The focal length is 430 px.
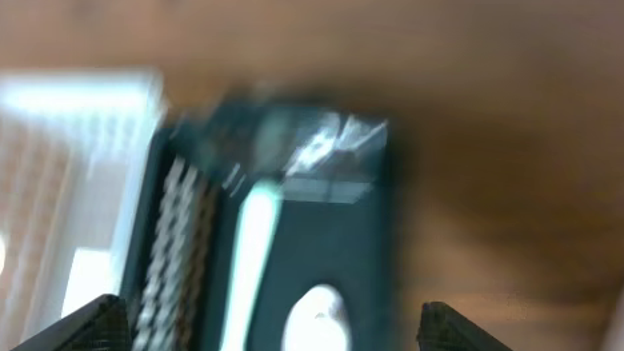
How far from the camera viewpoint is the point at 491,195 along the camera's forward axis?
269mm

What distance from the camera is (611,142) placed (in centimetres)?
26.8

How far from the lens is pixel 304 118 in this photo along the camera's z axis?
0.665ft

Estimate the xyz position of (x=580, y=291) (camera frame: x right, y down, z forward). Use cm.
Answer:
(14.4, 6.3, 24.7)

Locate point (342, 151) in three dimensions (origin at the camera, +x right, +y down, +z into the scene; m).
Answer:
(0.015, -0.012, 0.226)

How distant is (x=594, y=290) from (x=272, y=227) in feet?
0.593

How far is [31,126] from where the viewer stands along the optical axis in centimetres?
26.5

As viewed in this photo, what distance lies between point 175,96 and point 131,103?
9.6 centimetres

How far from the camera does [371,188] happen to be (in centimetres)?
27.3

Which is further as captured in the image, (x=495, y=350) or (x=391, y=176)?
(x=391, y=176)

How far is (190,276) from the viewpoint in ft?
0.816

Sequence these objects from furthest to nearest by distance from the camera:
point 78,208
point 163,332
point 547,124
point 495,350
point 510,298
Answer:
point 78,208, point 547,124, point 510,298, point 163,332, point 495,350

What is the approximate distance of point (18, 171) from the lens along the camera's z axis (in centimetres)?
26.3

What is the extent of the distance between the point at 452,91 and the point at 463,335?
23.7 centimetres

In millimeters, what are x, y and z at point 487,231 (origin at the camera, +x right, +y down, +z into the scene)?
(102, 33, 263)

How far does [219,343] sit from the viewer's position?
25.6cm

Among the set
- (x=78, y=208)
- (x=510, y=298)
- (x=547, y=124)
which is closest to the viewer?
(x=510, y=298)

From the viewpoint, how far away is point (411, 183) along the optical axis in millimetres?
278

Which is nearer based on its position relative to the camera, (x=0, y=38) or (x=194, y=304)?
(x=194, y=304)

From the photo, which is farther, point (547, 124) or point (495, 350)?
point (547, 124)

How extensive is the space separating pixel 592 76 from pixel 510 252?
0.122 m

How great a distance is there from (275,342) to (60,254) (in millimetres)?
169
